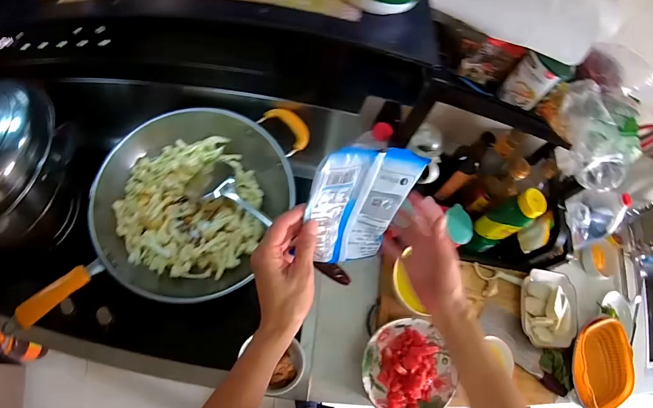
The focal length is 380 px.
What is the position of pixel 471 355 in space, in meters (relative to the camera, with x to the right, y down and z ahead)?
(0.177, 0.180, 0.414)

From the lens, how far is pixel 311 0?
0.31 m

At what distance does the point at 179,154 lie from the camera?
0.67 meters

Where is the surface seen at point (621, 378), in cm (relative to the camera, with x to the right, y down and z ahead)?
(82.3, 45.1, 73.3)

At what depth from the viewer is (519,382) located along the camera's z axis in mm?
719

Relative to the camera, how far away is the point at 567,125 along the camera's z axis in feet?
1.66

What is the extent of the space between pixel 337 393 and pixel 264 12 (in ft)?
2.12

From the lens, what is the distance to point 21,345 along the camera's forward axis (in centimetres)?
101.8

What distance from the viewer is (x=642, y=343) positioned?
85.6 cm

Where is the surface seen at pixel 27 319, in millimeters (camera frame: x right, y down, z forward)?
(-439, 147, 408)

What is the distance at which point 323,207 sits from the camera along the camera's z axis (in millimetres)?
398

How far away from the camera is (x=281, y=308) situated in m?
0.36

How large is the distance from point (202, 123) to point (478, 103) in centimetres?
51.4

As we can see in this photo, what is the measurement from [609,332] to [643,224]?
0.38m

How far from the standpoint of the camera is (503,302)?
78.4 centimetres
